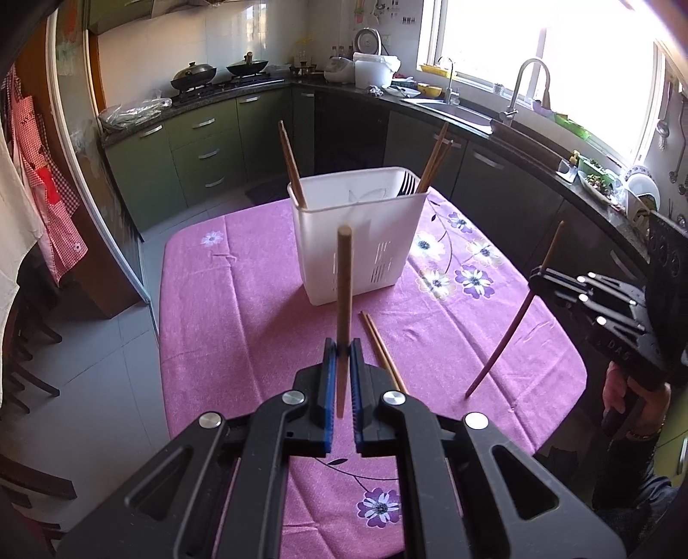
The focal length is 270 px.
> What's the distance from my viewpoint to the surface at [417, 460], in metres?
0.050 m
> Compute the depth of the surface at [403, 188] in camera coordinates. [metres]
0.301 m
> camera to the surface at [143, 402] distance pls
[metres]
0.832 m
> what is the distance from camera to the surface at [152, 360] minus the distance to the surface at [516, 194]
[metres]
0.237 m
